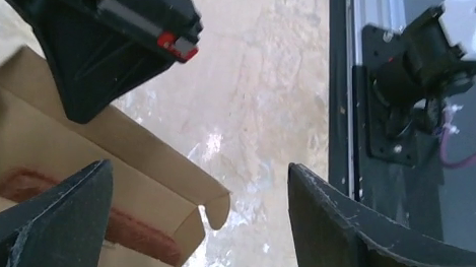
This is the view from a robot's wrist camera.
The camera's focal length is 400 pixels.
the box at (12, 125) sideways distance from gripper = left 11 cm
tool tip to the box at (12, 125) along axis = 6 cm
